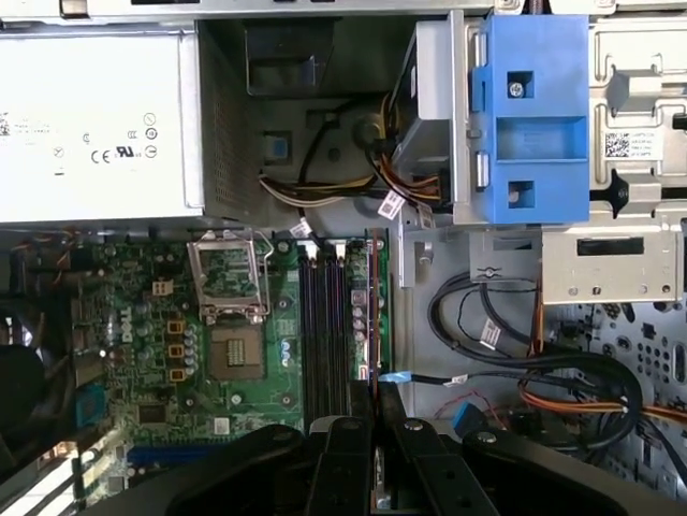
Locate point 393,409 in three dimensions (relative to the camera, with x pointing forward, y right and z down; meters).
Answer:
(0.134, 0.015, 0.046)

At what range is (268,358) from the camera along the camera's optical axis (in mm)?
327

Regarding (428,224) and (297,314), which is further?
(297,314)

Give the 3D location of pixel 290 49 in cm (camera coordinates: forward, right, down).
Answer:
(17.8, -2.3, -9.0)

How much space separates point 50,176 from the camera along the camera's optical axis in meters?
0.179

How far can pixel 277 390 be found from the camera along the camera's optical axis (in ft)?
1.078

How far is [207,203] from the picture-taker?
18.4cm

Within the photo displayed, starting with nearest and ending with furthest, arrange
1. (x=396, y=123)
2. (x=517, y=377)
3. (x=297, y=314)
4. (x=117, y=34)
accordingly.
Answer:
(x=117, y=34)
(x=396, y=123)
(x=517, y=377)
(x=297, y=314)

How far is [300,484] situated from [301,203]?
23.6 centimetres

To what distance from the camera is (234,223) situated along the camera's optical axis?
0.247m

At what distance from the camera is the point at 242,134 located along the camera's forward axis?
0.844 ft

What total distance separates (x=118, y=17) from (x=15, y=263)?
17.3cm

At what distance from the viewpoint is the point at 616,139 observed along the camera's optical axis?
177 millimetres

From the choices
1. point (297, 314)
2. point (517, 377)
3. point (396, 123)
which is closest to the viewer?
point (396, 123)

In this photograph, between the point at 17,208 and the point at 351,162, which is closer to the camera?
the point at 17,208

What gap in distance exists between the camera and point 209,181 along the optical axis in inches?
7.44

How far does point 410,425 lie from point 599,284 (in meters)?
0.115

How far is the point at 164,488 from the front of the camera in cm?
8.4

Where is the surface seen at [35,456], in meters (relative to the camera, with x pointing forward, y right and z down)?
(0.243, -0.178, 0.112)

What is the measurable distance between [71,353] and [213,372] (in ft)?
0.314

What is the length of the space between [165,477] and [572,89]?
0.618 feet

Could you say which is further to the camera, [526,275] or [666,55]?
[526,275]

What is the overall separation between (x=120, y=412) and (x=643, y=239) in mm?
361
